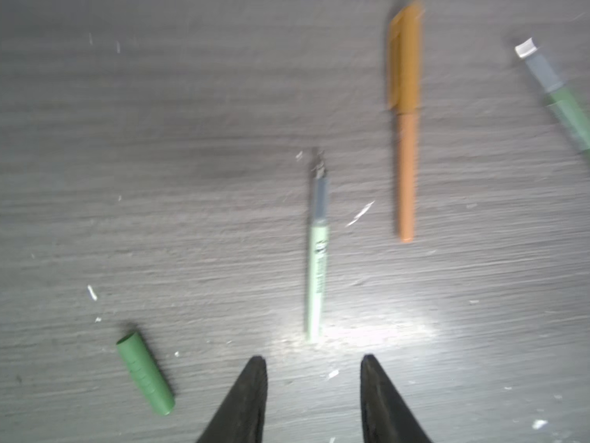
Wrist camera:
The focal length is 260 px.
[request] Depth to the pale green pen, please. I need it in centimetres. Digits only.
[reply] 17.7
